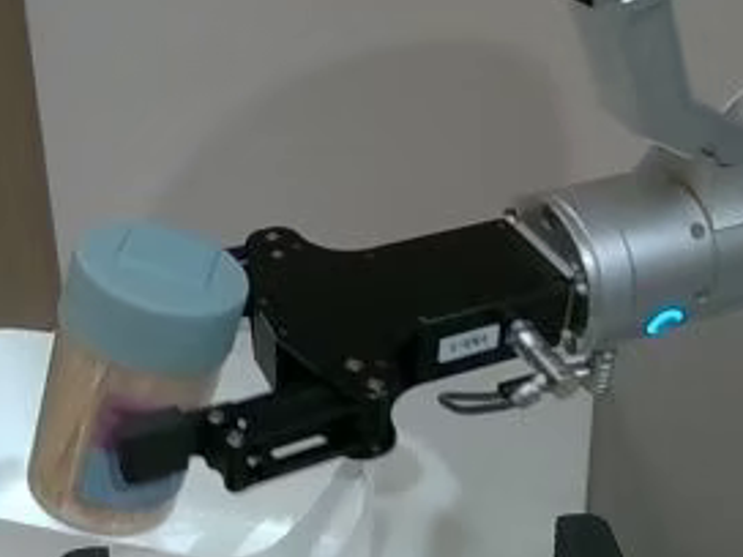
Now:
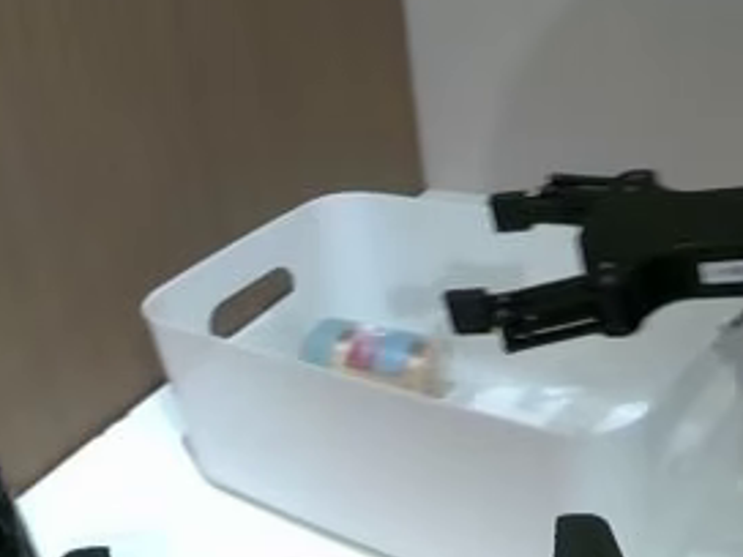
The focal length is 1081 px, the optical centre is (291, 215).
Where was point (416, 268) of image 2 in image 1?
hidden
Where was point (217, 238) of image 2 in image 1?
out of view
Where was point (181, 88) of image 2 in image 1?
out of view
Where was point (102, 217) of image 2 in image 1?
out of view
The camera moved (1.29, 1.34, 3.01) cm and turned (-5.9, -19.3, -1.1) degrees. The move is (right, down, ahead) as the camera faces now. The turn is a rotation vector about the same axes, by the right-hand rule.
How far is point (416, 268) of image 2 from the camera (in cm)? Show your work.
Same point in image 1: hidden, so can't triangulate
Depth ≈ 70.6 cm
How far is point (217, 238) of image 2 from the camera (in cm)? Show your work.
Same point in image 1: out of view, so can't triangulate
Depth ≈ 78.3 cm
